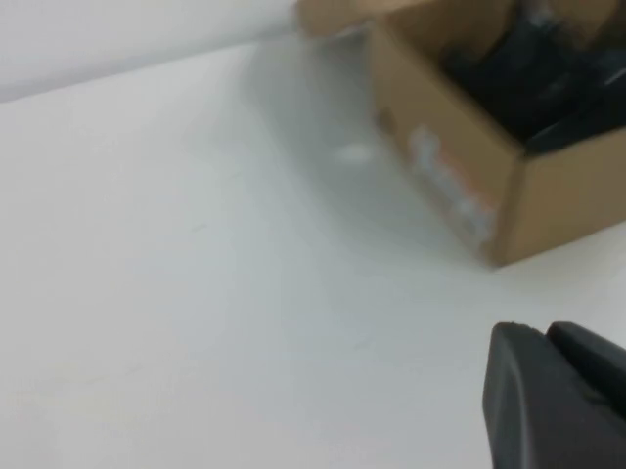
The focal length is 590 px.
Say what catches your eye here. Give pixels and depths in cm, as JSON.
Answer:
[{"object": "box", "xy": [440, 166], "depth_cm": 49.1}]

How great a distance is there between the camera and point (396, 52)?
1.604ft

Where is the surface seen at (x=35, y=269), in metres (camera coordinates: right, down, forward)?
(-0.238, 0.019, 0.521)

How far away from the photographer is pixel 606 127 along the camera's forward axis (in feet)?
1.629

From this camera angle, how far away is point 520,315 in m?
0.445

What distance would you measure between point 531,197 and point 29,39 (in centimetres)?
55.2

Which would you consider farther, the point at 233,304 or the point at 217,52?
the point at 217,52

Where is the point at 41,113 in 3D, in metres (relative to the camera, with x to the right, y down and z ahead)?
(-0.296, -0.148, 0.661)

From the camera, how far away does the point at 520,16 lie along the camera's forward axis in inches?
21.00

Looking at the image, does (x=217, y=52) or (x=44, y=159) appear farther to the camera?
(x=217, y=52)

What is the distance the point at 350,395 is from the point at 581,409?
0.350 metres

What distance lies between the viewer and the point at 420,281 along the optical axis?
47.4cm

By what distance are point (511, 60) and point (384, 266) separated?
0.711ft

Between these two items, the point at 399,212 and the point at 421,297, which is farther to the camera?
the point at 399,212

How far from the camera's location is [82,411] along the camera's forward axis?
0.434 m

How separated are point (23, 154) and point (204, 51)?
0.247 meters

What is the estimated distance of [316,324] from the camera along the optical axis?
458 mm

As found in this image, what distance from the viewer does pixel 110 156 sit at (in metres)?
0.606
